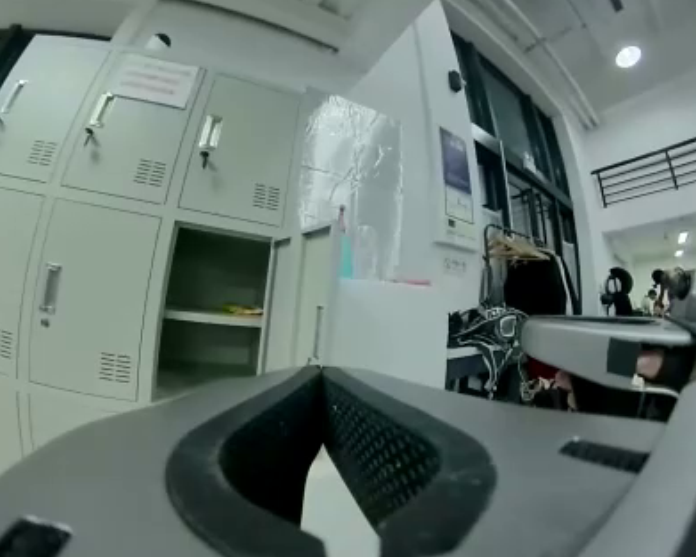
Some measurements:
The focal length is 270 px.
The spot at (x=239, y=180) is at a depth of 0.61m.
Of the spot at (x=433, y=22) and the spot at (x=424, y=166), the shallower in depth is the spot at (x=424, y=166).
The spot at (x=547, y=84) appears at a camera distance of 3.64m.
The estimated depth of the spot at (x=303, y=349) from the camera is 0.50m.
